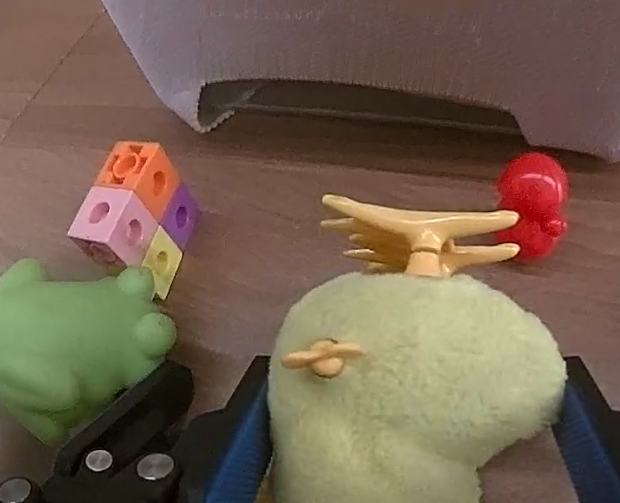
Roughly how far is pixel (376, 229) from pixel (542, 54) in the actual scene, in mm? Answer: 74mm.
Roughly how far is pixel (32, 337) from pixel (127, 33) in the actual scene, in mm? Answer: 124mm.
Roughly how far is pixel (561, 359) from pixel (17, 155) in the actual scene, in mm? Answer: 284mm.
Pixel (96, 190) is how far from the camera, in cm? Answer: 16.3cm.
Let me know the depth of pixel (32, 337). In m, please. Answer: 0.124m.
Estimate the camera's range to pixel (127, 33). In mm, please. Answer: 186mm.
